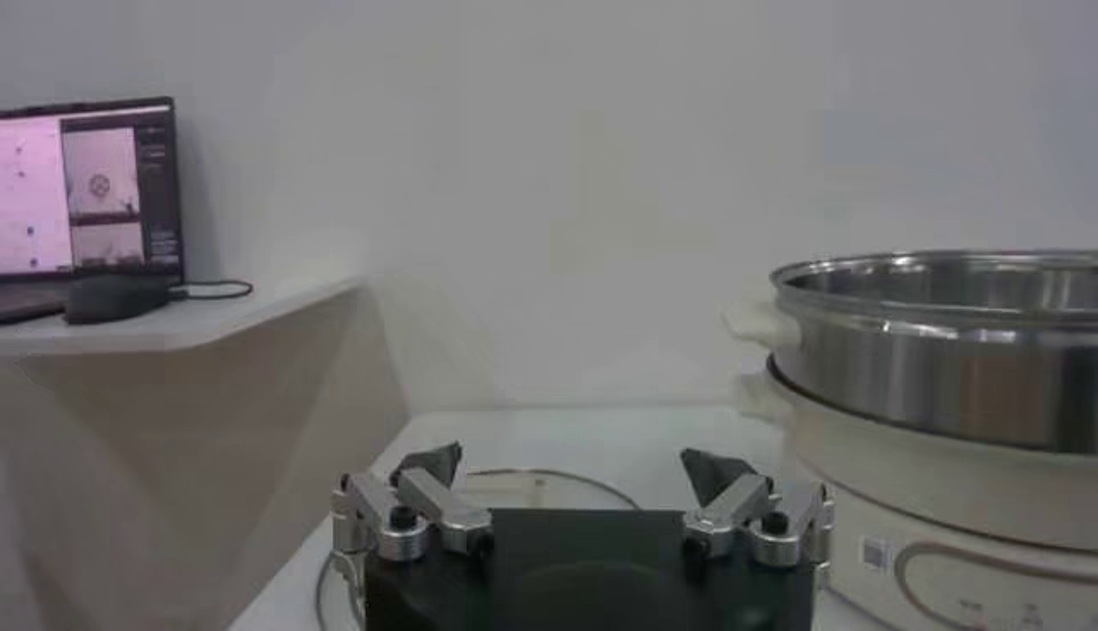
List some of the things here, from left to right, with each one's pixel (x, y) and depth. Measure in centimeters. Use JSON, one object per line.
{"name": "black laptop", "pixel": [86, 189], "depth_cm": 79.0}
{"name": "black computer mouse", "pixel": [110, 297], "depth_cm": 55.1}
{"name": "white electric cooker", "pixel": [944, 403], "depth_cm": 31.7}
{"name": "stainless steel steamer pot", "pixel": [980, 347], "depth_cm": 30.2}

